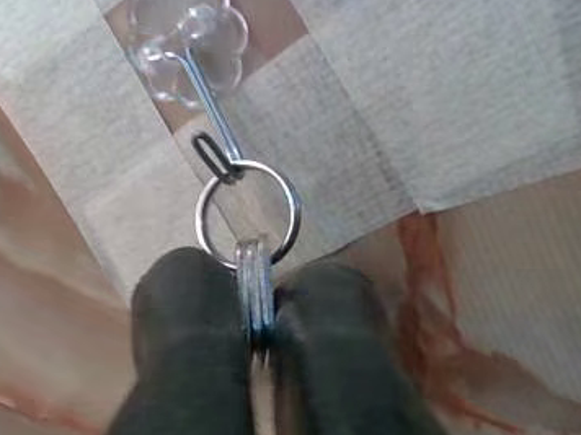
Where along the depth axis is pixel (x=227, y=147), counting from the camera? 12.0 cm.
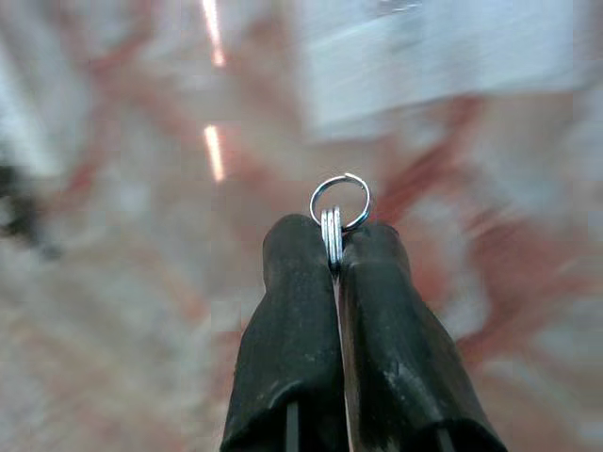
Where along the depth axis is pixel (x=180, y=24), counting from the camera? 18.2 cm.
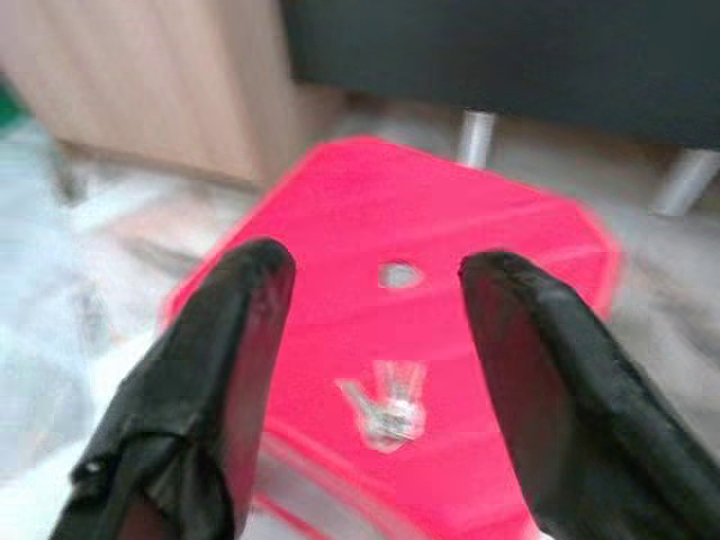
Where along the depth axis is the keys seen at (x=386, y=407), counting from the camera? 26.1 cm.
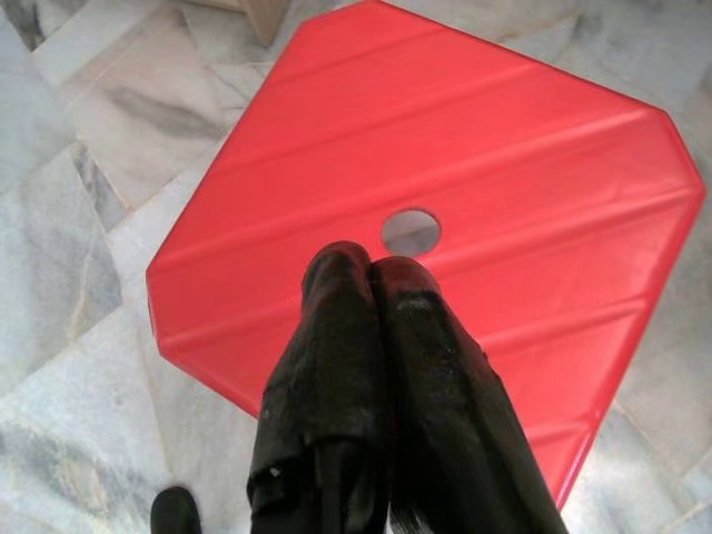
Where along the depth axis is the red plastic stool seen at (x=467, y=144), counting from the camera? 26.4 cm.
